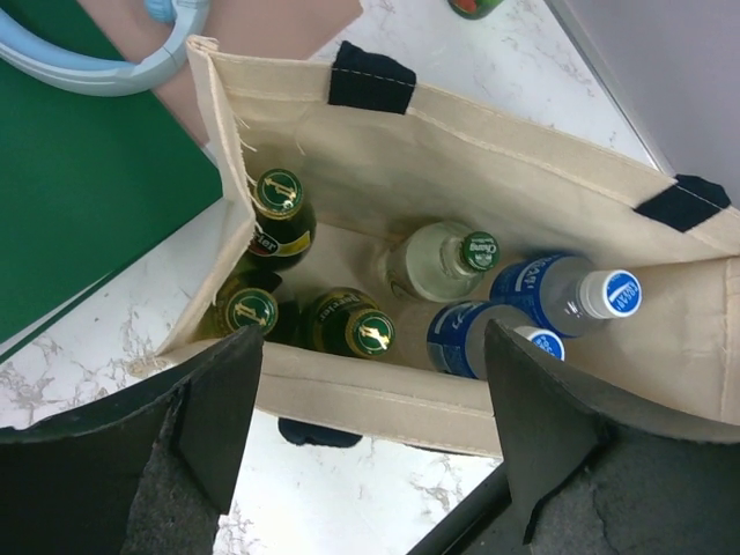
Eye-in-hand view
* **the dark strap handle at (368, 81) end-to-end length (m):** 0.036
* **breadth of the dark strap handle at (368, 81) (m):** 0.025
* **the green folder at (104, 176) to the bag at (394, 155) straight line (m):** 0.259
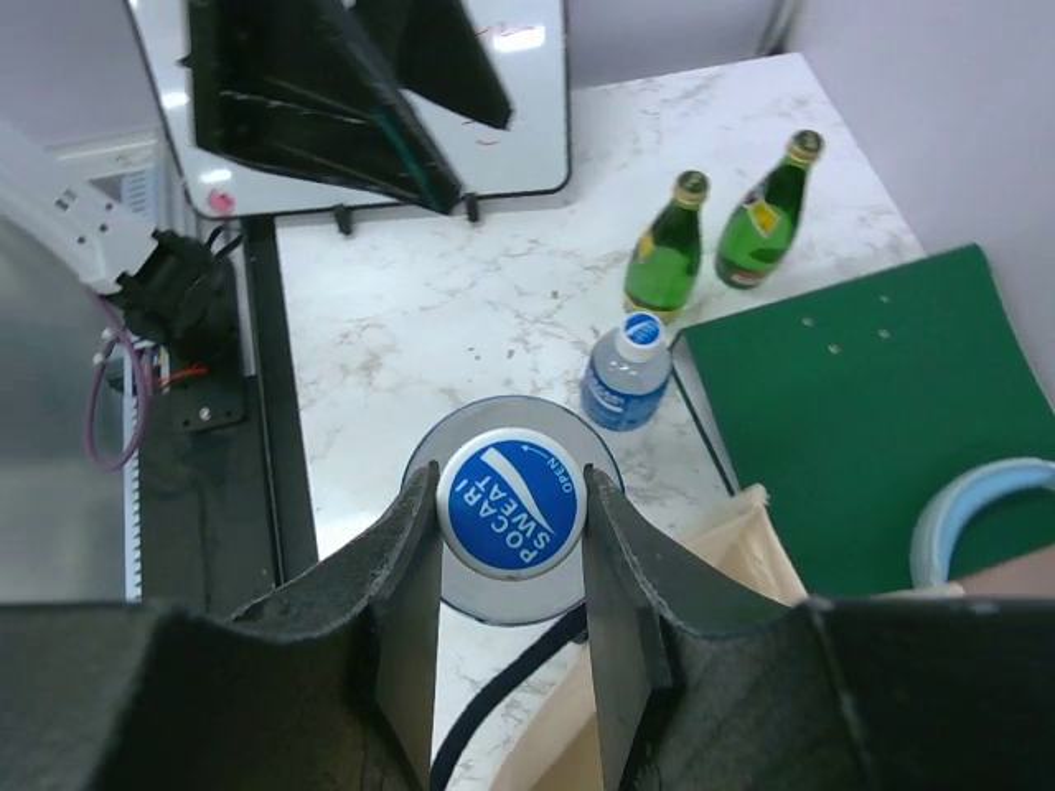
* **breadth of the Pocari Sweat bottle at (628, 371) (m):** 0.057
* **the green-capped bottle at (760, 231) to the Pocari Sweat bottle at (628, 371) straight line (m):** 0.255
